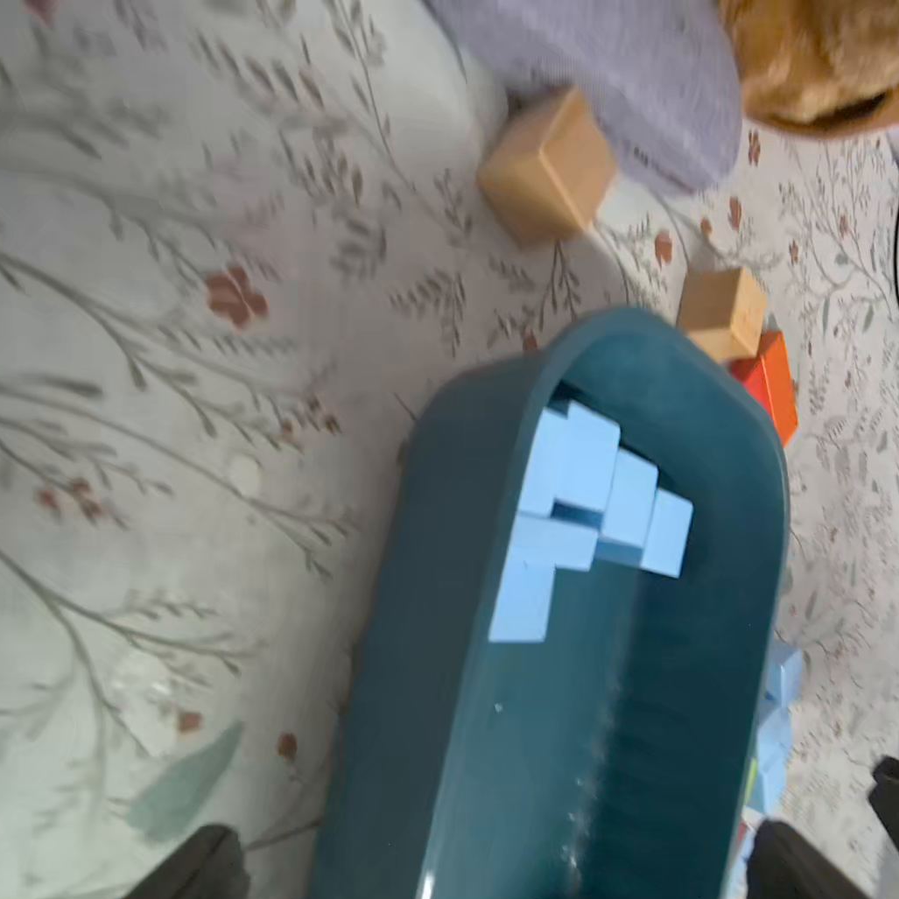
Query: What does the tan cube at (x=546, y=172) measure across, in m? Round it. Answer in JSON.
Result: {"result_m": 0.04}
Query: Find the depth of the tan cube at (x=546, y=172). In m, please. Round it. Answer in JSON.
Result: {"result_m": 0.18}
